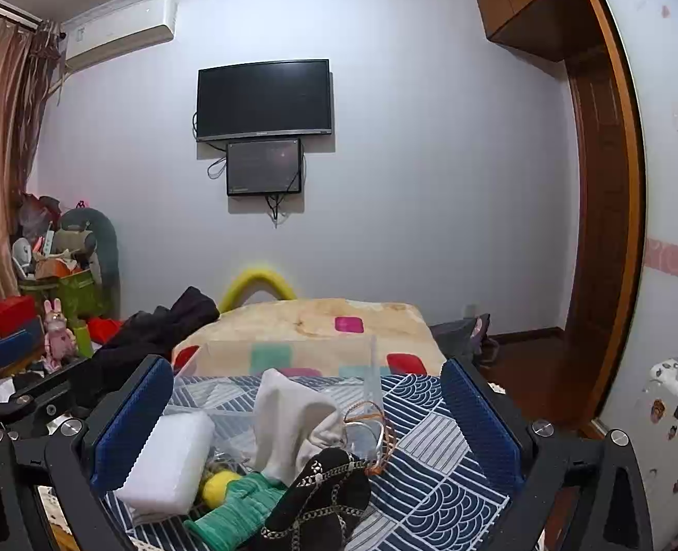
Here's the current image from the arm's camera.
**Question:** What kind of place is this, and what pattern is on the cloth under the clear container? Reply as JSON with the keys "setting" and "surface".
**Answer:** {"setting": "a room in a home", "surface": "blue and white patterned cloth"}

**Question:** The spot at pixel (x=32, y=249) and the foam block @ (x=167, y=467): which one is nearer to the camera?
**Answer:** The foam block @ (x=167, y=467)

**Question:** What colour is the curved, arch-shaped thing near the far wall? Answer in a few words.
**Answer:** Yellow

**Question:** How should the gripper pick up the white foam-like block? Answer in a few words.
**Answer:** Gently, so it isn't dented

